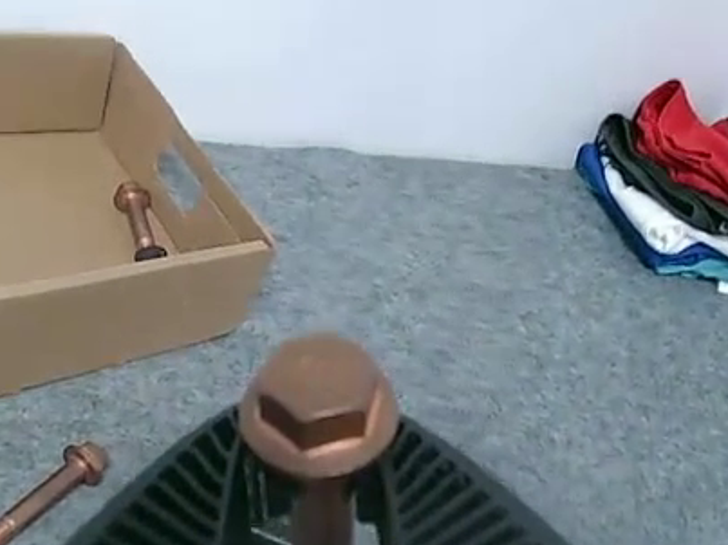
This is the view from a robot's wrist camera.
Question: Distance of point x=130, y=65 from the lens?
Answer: About 48.3 cm.

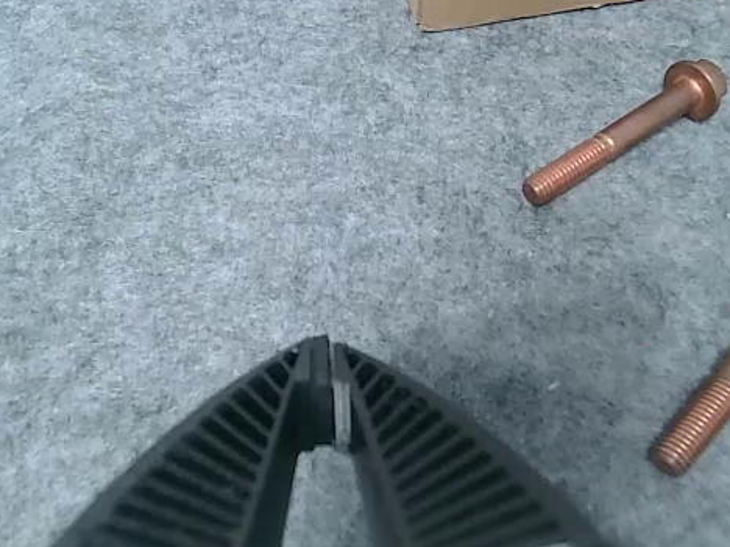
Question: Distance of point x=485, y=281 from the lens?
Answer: About 20.0 cm.

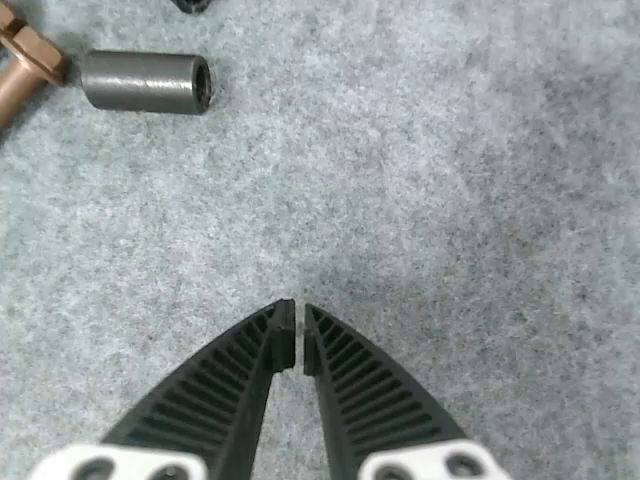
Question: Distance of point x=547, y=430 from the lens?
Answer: About 13.3 cm.

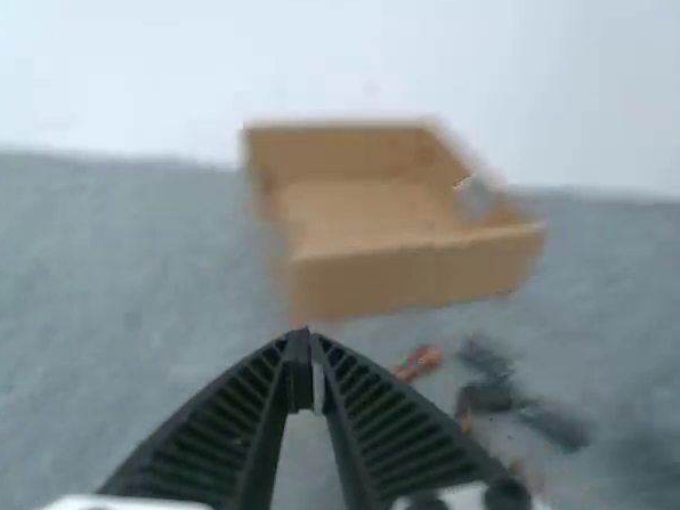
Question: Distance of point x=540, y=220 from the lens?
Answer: About 51.5 cm.

